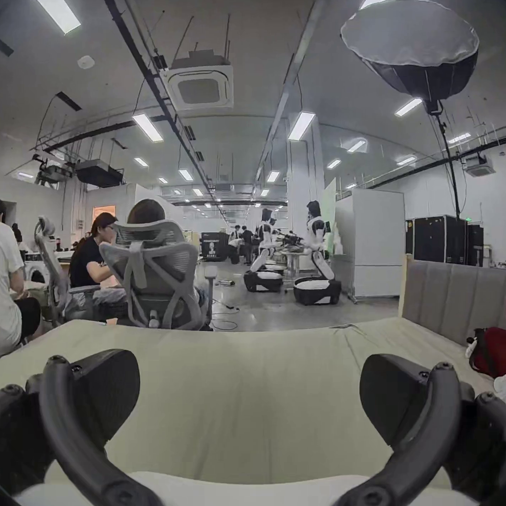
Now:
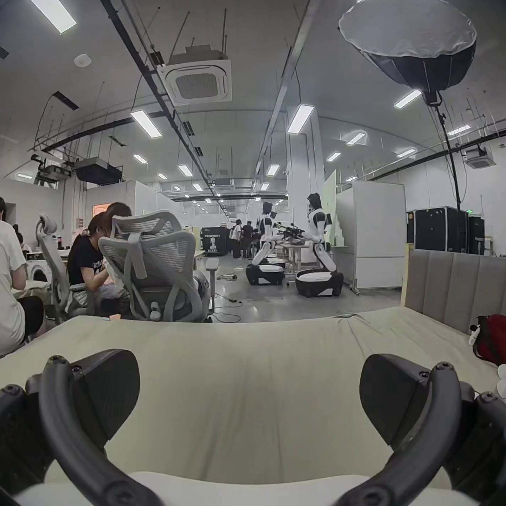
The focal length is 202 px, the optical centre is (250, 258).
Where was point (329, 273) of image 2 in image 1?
[327, 282]
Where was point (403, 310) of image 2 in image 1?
[400, 320]
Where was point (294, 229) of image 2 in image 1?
[293, 237]
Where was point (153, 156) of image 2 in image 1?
[154, 159]
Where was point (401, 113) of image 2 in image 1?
[401, 121]
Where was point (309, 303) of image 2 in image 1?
[307, 310]
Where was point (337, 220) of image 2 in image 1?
[336, 228]
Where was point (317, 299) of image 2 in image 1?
[314, 307]
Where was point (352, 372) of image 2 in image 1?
[348, 381]
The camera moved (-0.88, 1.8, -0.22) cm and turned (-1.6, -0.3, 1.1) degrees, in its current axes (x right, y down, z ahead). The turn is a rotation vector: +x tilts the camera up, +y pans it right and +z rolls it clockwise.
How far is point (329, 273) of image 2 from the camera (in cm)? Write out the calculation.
Match in image 1: (327, 282)
Lens distortion: small
Corrected for the turn = (327, 282) rotated by (1.6, 0.3, -1.1) degrees = (328, 275)
Shift in y = 275 - 273 = 2 px, too small to triangulate
Estimated depth ≈ 282.5 cm
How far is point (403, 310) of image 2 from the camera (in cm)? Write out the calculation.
Match in image 1: (400, 320)
Lens distortion: too large to triangulate
Estimated depth ≈ 92.3 cm
